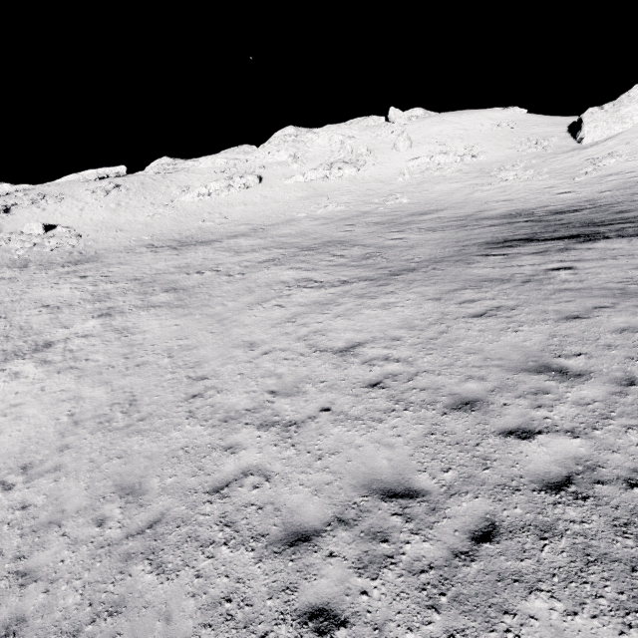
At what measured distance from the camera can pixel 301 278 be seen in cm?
1802

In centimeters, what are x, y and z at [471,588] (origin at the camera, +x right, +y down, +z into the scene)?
(183, 324, 383)

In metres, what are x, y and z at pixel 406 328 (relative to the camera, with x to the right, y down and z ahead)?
(2.79, 0.30, 10.22)

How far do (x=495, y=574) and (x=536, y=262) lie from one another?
1183 cm

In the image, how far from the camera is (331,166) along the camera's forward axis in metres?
49.7

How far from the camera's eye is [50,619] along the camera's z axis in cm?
514

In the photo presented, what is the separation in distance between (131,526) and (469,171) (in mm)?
48175

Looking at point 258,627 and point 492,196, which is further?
point 492,196

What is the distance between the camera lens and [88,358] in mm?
14555

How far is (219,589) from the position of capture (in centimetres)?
477

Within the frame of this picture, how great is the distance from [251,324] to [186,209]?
126 ft

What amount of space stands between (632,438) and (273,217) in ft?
131

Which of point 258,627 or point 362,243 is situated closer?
point 258,627

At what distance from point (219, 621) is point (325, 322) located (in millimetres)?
8917

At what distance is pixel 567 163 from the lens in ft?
117

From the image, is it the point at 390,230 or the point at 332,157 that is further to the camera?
the point at 332,157

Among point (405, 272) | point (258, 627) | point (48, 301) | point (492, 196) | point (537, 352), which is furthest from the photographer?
point (492, 196)

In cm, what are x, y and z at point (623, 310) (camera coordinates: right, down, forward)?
(755, -21, 791)

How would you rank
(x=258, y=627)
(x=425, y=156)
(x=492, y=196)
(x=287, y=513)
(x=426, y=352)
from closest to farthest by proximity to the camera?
(x=258, y=627) → (x=287, y=513) → (x=426, y=352) → (x=492, y=196) → (x=425, y=156)

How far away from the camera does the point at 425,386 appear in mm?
7480

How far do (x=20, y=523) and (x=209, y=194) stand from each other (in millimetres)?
47918

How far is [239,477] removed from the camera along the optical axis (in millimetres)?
6711

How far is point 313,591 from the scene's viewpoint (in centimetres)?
436
